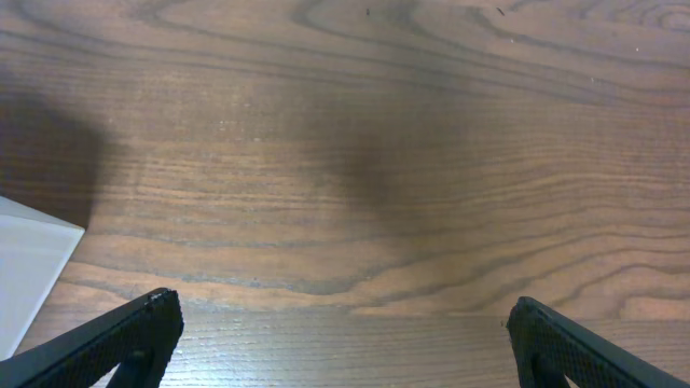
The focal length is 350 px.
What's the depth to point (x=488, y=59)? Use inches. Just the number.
12.9

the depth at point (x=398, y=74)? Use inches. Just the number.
12.3

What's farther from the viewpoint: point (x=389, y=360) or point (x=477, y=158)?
point (x=477, y=158)

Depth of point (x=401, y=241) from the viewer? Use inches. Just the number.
10.9

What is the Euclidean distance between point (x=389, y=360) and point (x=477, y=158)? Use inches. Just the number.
7.1

